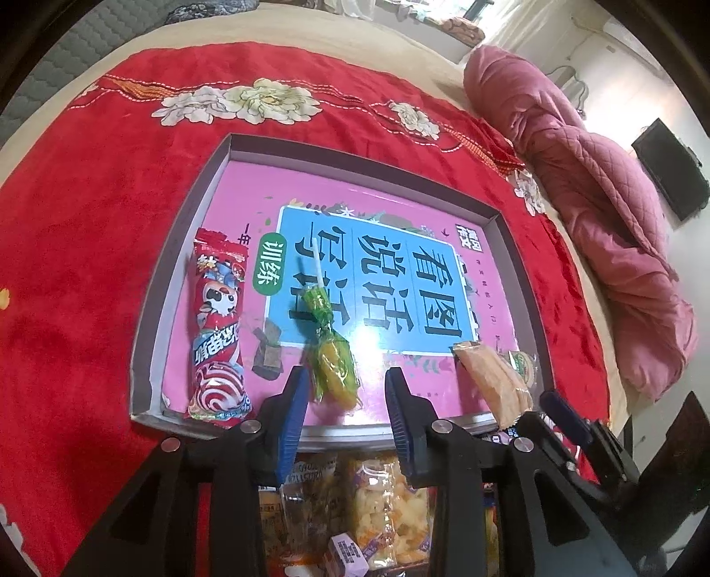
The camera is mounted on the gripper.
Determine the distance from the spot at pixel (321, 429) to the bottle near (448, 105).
not in the image
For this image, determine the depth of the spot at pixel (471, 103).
59.0 centimeters
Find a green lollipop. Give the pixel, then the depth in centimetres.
(331, 355), 15.0 centimeters
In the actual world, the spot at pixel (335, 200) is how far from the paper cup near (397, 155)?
no paper cup in view
